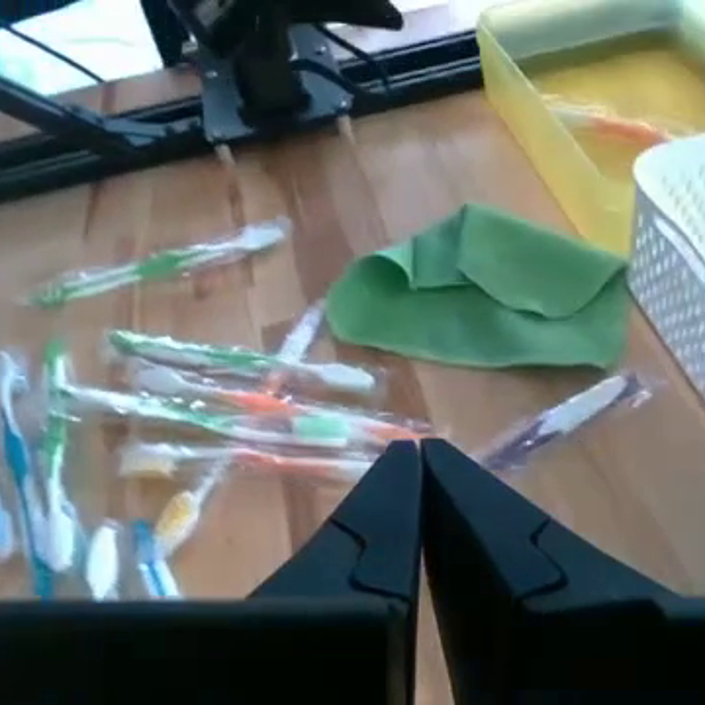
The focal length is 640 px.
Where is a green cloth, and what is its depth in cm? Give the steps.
Pixel: (492, 294)
Edges: (345, 271), (625, 302)
Span in pixels = √((625 - 345)² + (302 - 271)²) = 282 px
True span ≈ 17.1 cm
Distance = focal length × true span / span in pixels = 640 × 17.1 / 282 = 38.8 cm
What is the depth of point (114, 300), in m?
0.445
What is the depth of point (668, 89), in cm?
51.6
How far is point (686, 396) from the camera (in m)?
0.339
